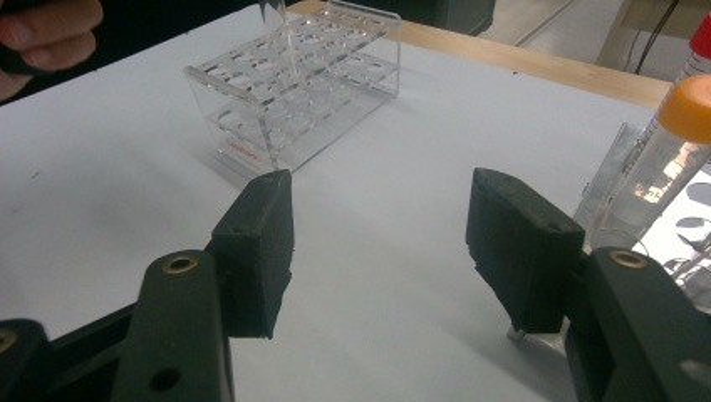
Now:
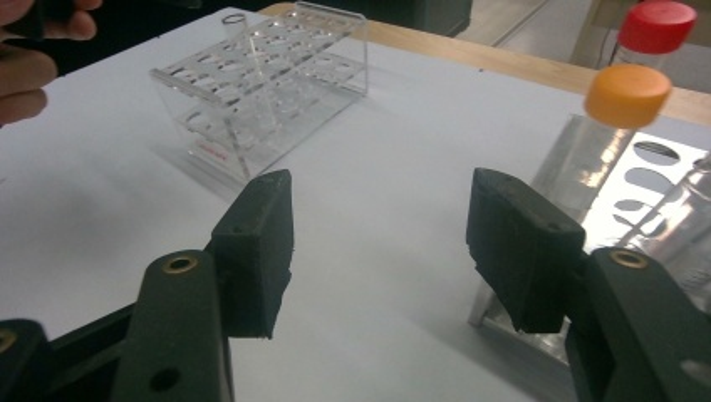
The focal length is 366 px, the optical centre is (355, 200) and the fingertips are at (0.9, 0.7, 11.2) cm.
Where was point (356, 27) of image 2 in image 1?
[390, 27]
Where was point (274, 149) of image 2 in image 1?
[305, 150]
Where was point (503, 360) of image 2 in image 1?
[543, 377]
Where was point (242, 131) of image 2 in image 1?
[274, 131]
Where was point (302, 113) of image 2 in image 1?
[334, 113]
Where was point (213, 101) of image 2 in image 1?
[249, 100]
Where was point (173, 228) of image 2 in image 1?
[203, 226]
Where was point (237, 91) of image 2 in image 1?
[271, 90]
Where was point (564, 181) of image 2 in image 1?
[623, 196]
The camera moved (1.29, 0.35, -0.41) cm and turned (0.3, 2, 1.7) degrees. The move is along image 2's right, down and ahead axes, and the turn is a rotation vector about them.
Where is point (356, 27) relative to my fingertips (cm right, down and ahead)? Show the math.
In image 1: (390, 27)
Lens distortion: small
With the camera's turn undone = (390, 27) rotated by (-0.3, -2, -1.7) degrees = (372, 29)
Disparity in x = 372 - 356 = 16 px
Pixels from centre = 372 - 355 = 17 px
Depth = (focal length * move right - pixels from centre * move ahead) / disparity = (366 * 1.29 - 17 * (-0.41)) / 16 = (472.14 - (-6.97)) / 16 = 479.11 / 16 = 29.9 cm
Right of the camera ~ 0.1 cm
Down from the camera ~ -14.3 cm
Offset = (right, down, depth) - fingertips = (0.1, -14.3, 29.9) - (0.9, 0.7, 11.2) = (-0.8, -15.0, 18.7) cm
Is that point where the fingertips would close? no
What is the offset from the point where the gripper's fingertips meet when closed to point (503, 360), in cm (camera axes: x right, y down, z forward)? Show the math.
In image 1: (543, 377)
Lens distortion: small
With the camera's turn undone = (543, 377) rotated by (-0.3, -2, -1.7) degrees = (533, 371)
Disparity in x = 533 - 503 = 30 px
Pixels from centre = 533 - 355 = 178 px
Depth = (focal length * move right - pixels from centre * move ahead) / disparity = (366 * 1.29 - 178 * (-0.41)) / 30 = (472.14 - (-72.98)) / 30 = 545.12 / 30 = 18.2 cm
Right of the camera ~ 7.5 cm
Down from the camera ~ 8.1 cm
Offset = (right, down, depth) - fingertips = (7.5, 8.1, 18.2) - (0.9, 0.7, 11.2) = (6.6, 7.4, 7.0) cm
Is that point where the fingertips would close? no
